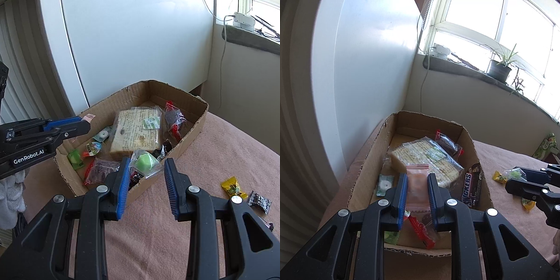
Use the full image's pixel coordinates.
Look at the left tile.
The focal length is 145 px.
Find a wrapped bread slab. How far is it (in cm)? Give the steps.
Position in the image: (138, 131)
Edges: (111, 131), (161, 130)
Apparent size = √((161 - 111)² + (131 - 130)²) = 50 px
Real size ≈ 8.7 cm
Distance from the camera = focal length · real size / apparent size = 145 · 8.7 / 50 = 25.2 cm
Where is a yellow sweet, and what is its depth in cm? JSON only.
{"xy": [232, 187], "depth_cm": 18.4}
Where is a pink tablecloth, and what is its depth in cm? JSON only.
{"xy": [239, 160], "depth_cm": 22.3}
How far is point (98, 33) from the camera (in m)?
0.242
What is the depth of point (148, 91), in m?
0.348
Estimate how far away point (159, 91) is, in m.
0.329
